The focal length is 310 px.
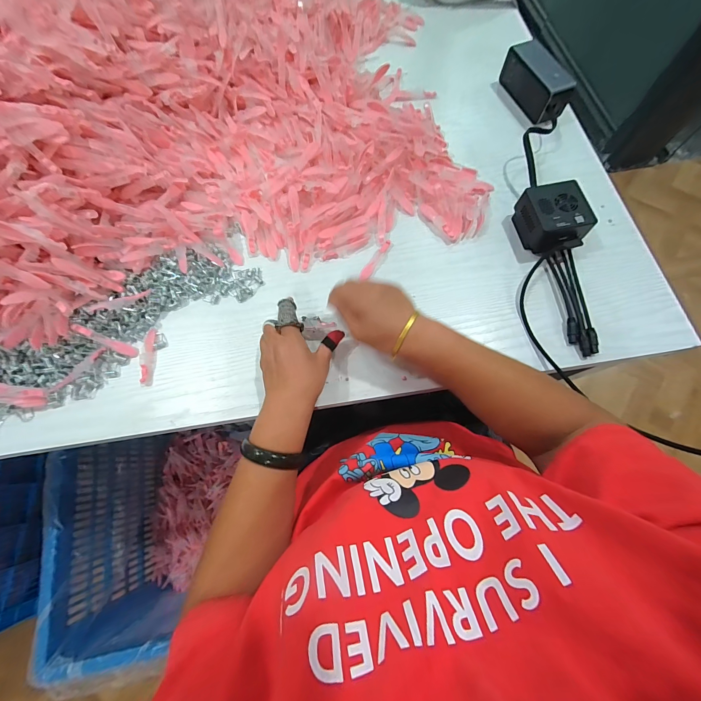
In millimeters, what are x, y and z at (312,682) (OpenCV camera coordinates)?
(-21, 184, 171)

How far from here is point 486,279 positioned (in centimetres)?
42.6

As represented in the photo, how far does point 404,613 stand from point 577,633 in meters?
0.09

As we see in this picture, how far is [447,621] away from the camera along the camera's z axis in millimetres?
197

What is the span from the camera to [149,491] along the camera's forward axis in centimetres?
96.6

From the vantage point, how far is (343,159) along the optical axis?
462mm

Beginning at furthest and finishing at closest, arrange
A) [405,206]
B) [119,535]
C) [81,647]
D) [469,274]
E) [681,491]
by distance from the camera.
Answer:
[119,535]
[81,647]
[405,206]
[469,274]
[681,491]

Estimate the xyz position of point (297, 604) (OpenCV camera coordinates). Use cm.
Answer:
(-3.6, 17.4, 21.0)

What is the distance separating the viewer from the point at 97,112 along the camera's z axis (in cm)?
45.0

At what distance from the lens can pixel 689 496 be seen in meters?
0.19

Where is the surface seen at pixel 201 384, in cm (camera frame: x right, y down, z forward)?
(-19.7, 4.5, 40.6)

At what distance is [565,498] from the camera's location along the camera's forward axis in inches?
9.24

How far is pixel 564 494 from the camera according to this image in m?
0.24

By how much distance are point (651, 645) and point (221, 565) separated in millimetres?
304

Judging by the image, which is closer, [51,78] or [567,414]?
[567,414]

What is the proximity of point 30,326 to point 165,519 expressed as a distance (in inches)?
29.32

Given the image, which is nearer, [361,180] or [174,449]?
[361,180]

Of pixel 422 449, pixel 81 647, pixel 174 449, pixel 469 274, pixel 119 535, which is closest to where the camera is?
pixel 422 449

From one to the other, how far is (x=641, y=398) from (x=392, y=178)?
1.22m

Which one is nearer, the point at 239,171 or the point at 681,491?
the point at 681,491

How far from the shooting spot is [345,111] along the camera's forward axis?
0.49 meters

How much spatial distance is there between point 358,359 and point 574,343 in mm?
276

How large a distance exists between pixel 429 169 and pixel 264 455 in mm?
490
